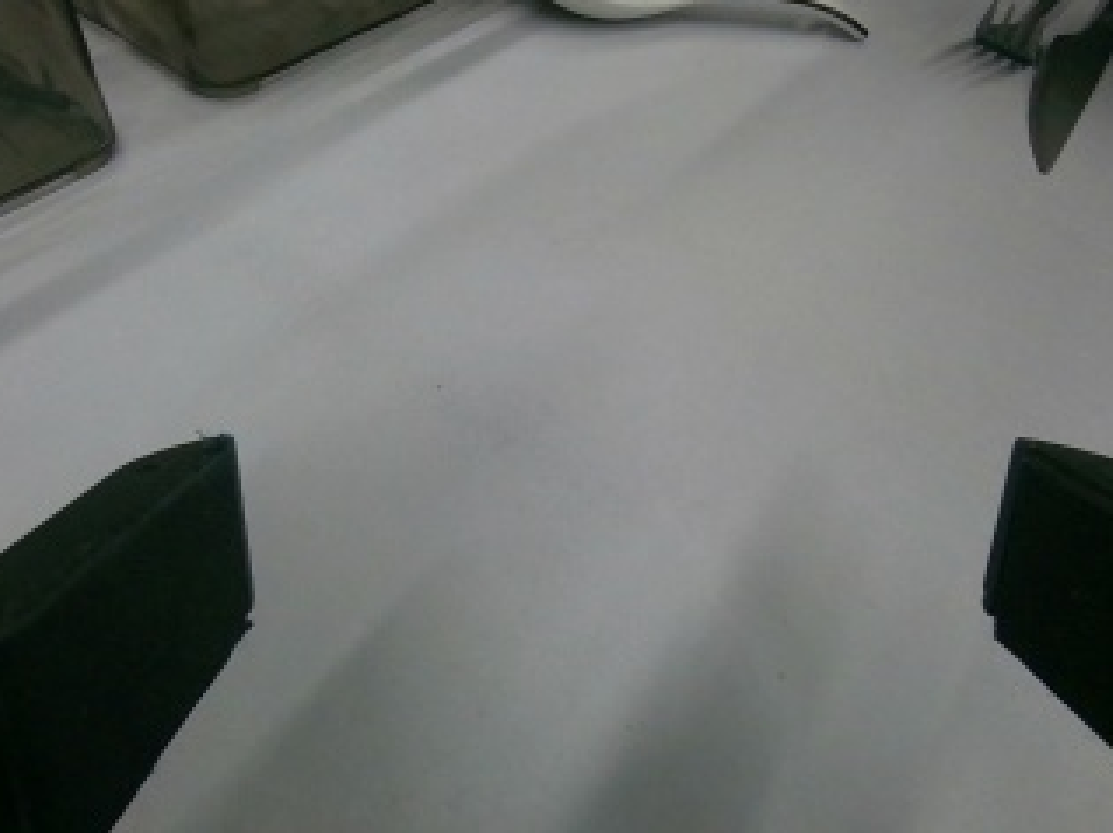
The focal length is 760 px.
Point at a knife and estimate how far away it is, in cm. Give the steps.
Location: (1072, 68)
Edges: (1043, 57), (1092, 83)
Span in pixels = √((1092 - 1043)² + (83 - 57)²) = 55 px
Actual span ≈ 2.0 cm
Depth = focal length · actual span / span in pixels = 760 · 2.0 / 55 = 27.6 cm
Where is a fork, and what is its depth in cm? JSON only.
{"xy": [1009, 36], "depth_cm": 27.9}
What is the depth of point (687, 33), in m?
0.253
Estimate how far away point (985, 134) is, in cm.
24.4
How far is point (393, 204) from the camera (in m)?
0.182
